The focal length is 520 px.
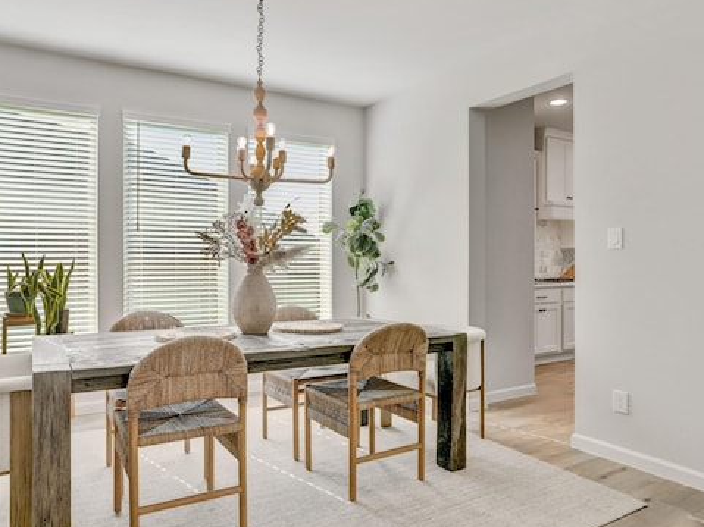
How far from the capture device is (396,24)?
3383 mm

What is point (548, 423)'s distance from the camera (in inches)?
148

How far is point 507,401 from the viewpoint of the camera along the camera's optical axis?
14.2 feet

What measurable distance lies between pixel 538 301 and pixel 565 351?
803mm

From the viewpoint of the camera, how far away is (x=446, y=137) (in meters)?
4.29

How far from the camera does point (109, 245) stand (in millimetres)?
3928

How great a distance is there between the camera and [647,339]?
2.98 meters

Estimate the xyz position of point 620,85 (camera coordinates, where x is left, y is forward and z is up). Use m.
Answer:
(-1.52, 3.12, 1.01)

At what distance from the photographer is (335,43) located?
3652 millimetres

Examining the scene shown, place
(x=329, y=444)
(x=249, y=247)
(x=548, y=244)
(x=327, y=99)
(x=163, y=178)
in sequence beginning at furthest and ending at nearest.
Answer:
(x=548, y=244) > (x=327, y=99) > (x=163, y=178) > (x=329, y=444) > (x=249, y=247)

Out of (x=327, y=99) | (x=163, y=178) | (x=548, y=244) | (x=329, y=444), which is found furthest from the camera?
(x=548, y=244)

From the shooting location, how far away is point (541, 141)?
613 centimetres

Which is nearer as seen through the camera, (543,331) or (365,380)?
(365,380)

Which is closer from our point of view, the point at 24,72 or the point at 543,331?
the point at 24,72

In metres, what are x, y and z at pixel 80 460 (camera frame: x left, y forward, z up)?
(1.56, 2.90, -1.13)

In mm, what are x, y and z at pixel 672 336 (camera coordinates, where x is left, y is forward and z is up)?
(-1669, 2865, -386)

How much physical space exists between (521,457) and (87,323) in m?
3.14

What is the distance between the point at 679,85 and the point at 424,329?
5.98 ft

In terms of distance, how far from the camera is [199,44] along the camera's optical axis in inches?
142

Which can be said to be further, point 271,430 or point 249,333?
point 271,430

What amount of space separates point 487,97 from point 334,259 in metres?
2.04

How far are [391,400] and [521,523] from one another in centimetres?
75

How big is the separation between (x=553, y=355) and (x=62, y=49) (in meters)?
5.54
